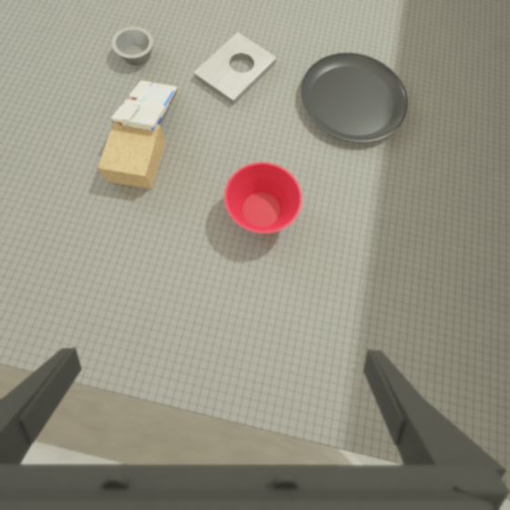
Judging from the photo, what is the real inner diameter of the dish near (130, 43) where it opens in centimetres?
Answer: 4.3
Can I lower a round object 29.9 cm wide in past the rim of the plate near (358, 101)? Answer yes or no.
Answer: no
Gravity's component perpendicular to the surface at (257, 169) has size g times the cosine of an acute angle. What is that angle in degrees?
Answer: 64
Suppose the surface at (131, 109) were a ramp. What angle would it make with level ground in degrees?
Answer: 22
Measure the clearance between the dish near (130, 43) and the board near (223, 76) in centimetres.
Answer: 6.1
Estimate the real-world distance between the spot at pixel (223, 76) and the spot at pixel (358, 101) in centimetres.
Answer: 18.2
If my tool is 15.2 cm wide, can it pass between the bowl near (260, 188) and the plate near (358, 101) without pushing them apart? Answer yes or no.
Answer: no
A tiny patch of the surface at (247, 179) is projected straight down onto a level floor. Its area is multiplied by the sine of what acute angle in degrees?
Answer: 28
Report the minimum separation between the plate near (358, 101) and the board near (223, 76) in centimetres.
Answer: 4.6
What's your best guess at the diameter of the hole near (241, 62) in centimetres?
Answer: 3.4
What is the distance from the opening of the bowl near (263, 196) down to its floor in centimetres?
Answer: 3.4
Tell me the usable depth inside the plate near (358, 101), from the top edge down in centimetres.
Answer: 0.8
